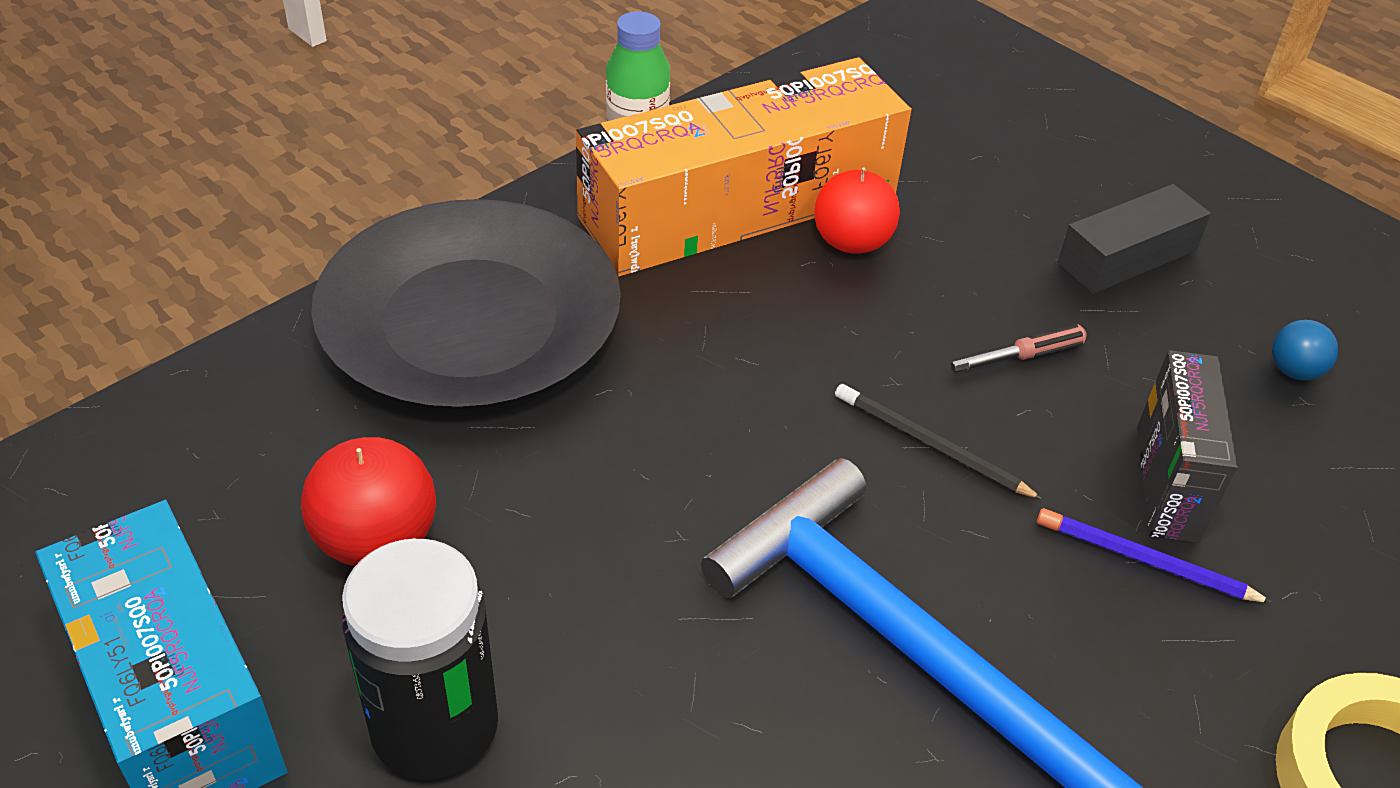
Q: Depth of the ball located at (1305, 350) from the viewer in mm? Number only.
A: 890
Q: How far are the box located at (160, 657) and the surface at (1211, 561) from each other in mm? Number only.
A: 577
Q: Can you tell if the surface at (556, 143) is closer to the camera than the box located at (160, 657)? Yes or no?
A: no
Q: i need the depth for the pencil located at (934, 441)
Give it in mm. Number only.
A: 854
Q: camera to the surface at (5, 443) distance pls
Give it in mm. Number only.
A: 830
